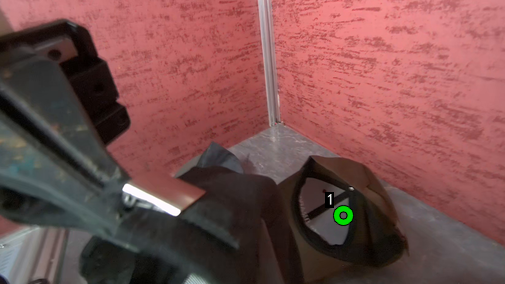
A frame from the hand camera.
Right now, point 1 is 44 cm from the gripper tips.
